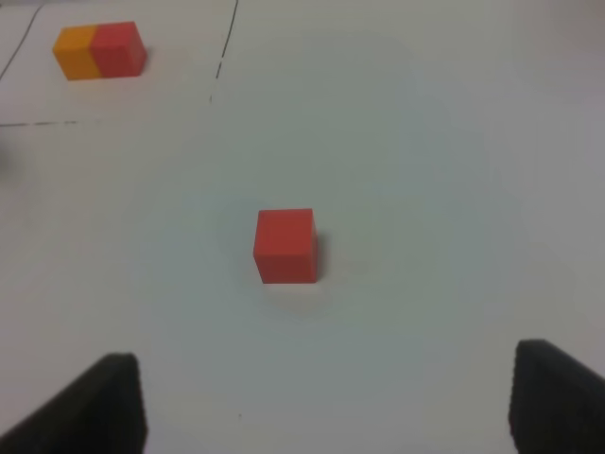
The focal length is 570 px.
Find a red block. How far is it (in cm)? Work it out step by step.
Pixel: (286, 236)
Opposite edges: (285, 210), (285, 283)
Apparent size = 283 − 210 = 73 px
Physical size ≈ 5.4 cm
Depth = focal length × physical size / apparent size = 570 × 5.4 / 73 = 42.2 cm
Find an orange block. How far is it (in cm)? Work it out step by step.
Pixel: (72, 52)
Opposite edges: (74, 26), (78, 78)
Apparent size = √((78 − 74)² + (78 − 26)²) = 52 px
Physical size ≈ 5.4 cm
Depth = focal length × physical size / apparent size = 570 × 5.4 / 52 = 59.2 cm
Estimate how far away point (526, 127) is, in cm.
49.5
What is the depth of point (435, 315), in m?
0.391
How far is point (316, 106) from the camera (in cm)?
54.7
